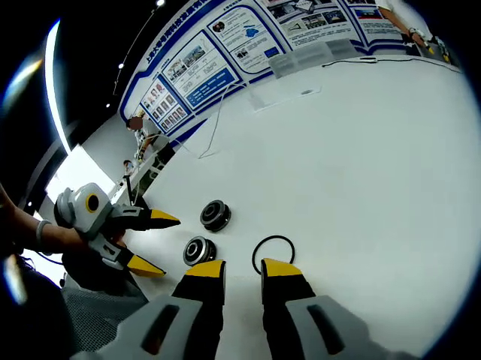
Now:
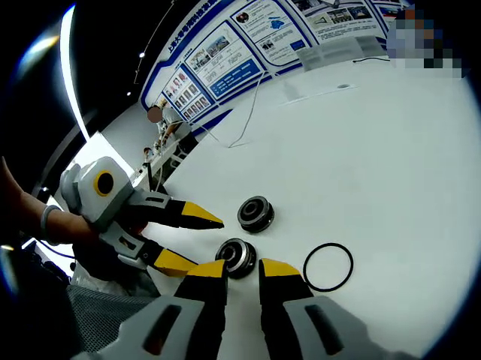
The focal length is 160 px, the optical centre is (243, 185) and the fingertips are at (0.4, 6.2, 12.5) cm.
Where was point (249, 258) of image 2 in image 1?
[209, 253]
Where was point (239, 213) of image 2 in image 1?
[201, 215]
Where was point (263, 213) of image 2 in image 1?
[219, 213]
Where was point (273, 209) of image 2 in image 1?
[230, 210]
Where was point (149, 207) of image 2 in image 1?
[126, 216]
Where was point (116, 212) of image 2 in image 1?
[102, 224]
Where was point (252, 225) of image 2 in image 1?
[210, 224]
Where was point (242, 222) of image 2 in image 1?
[203, 222]
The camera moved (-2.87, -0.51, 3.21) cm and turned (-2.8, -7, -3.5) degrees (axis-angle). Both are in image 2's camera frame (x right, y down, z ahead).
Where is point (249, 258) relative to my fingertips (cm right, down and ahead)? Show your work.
In image 1: (209, 253)
Lens distortion: too large to triangulate
Estimated depth ≈ 14.6 cm
Right of the camera ≈ 0.6 cm
Down from the camera ≈ 7.2 cm
From the fingertips = (right, down, depth) - fingertips = (0.6, 7.2, 14.6) - (0.4, 6.2, 12.5) = (0.2, 1.0, 2.1) cm
Between the fingers? no
